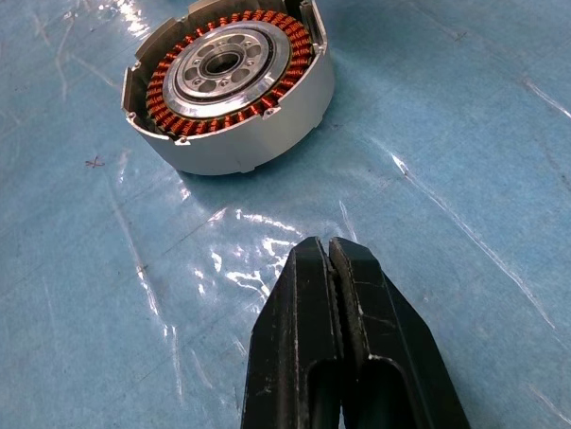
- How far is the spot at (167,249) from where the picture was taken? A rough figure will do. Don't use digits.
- sixteen centimetres
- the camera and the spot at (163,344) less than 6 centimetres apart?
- nope
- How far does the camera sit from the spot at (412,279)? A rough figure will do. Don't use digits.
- thirteen centimetres
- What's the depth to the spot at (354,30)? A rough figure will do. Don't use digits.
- nineteen centimetres
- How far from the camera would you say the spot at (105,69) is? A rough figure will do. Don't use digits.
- twenty-four centimetres
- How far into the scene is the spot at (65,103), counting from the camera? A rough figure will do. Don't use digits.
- twenty-four centimetres
